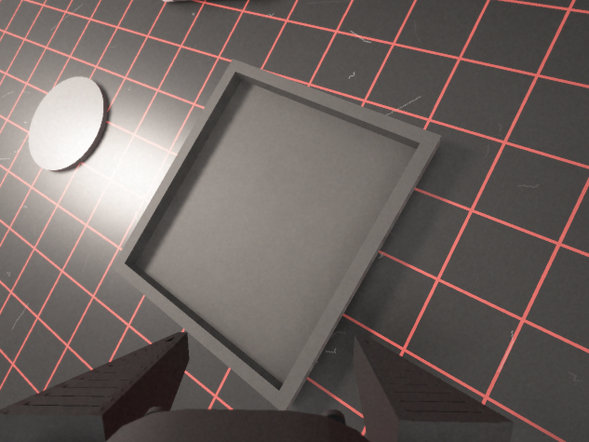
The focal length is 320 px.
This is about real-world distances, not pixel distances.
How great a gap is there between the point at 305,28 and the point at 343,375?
218mm

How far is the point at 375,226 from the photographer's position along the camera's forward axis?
0.167 meters

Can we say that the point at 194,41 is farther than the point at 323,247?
Yes

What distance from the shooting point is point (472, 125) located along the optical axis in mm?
174

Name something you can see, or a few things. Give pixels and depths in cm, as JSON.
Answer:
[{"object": "coaster", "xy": [68, 124], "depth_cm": 27.2}, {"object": "tray", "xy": [273, 222], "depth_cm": 19.6}]

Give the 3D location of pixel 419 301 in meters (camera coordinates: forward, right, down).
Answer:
(0.166, 0.064, 0.041)

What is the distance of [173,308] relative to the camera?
0.196 m

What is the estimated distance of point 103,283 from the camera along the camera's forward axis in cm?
23.2

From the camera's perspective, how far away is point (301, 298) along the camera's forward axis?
0.182m

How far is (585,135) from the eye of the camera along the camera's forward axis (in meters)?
0.157

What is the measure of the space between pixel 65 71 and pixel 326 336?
1.061 feet

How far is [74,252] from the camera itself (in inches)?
9.72

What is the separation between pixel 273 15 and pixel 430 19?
10.7cm

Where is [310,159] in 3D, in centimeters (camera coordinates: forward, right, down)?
(19.7, 1.0, -3.7)

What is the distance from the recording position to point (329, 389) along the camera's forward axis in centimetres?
17.1

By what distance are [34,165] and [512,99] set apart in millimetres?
358

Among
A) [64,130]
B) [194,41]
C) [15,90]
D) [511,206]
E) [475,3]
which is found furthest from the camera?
[15,90]

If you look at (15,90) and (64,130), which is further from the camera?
(15,90)
